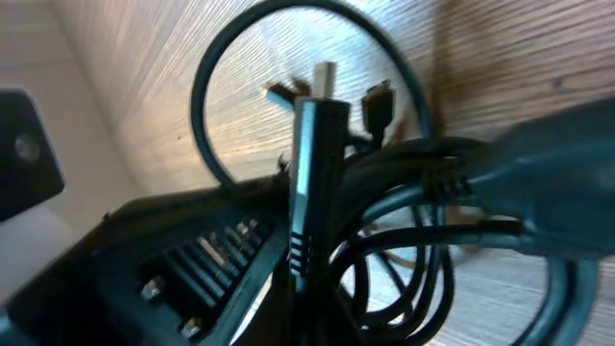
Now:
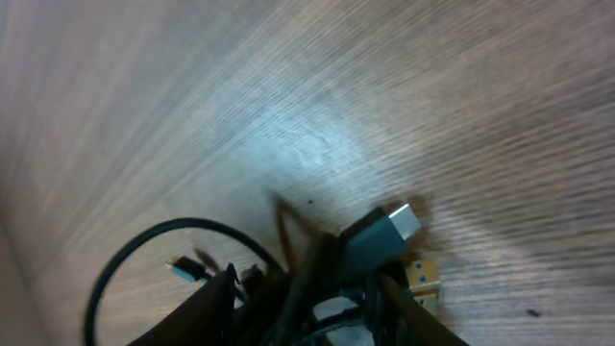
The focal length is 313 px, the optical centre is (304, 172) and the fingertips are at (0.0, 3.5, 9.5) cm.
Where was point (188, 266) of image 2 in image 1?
[285, 93]
